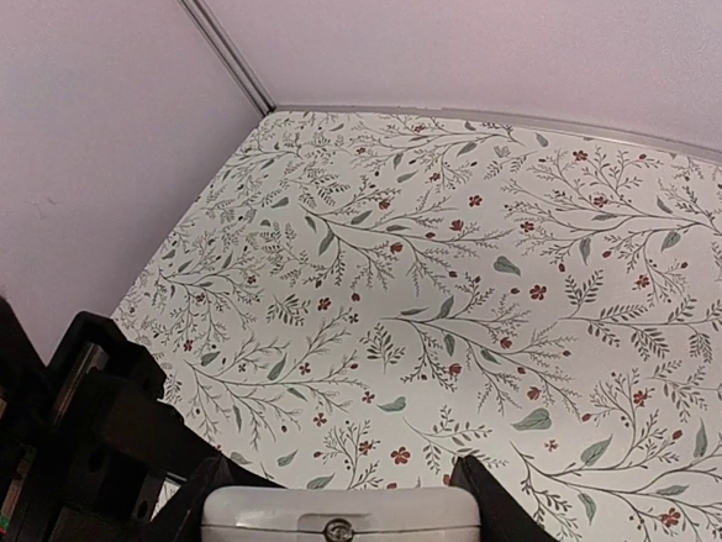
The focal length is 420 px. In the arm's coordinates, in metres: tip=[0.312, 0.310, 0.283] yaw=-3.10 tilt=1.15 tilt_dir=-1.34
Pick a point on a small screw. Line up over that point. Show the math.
Small screw: pixel (340, 529)
Where the gripper would land: (467, 521)
Gap right in the image ≈ 0.010 m (as if seen from straight overhead; perspective puts the point's pixel left of the landing spot)
Gap up in the image ≈ -0.014 m
Image right, in the arm's axes = (cos(yaw), sin(yaw)) = (cos(-3.10), sin(-3.10)) = (-0.999, -0.042)
Image up, in the arm's axes = (-sin(yaw), cos(yaw)) = (0.042, -0.999)
Move = gap right · image right + gap up · image up = 0.010 · (-0.999, -0.042) + (-0.014) · (0.042, -0.999) = (-0.011, 0.014) m
Target = tip + move = (0.312, 0.310) + (-0.011, 0.014) = (0.301, 0.324) m
Length of the move = √((-0.011)² + 0.014²) = 0.018 m
Lined up already (within 0.02 m)? 0.018 < 0.02, so yes
